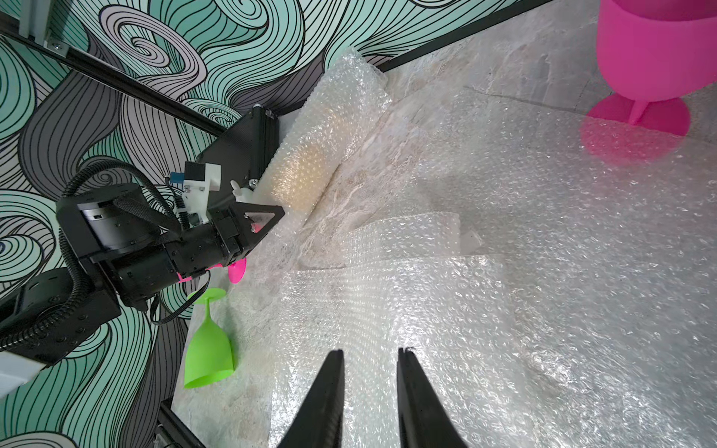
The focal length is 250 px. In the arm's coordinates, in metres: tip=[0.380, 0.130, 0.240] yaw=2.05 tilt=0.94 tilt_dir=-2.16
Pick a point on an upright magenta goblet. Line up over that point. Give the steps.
Upright magenta goblet: pixel (655, 50)
Going straight down, the gripper lands at: (480, 331)
Offset right in the picture: about 0.133 m
Offset up in the picture: about 0.143 m
Picture right, in the arm's axes = (cos(yaw), sin(yaw)) = (cos(2.05), sin(2.05)) = (-0.461, 0.887)
Picture up, in the arm's axes = (-sin(yaw), cos(yaw)) = (-0.887, -0.461)
Move = offset right * picture right + offset up * picture up = 0.133 * (-0.461, 0.887) + 0.143 * (-0.887, -0.461) = (-0.188, 0.052) m
Target = tip + move = (0.380, 0.130) + (-0.188, 0.052) = (0.192, 0.182) m
Distance to move = sqrt((-0.188)^2 + 0.052^2) = 0.195 m
Lined up before the move (within 0.02 m)? 0.195 >= 0.02, so no
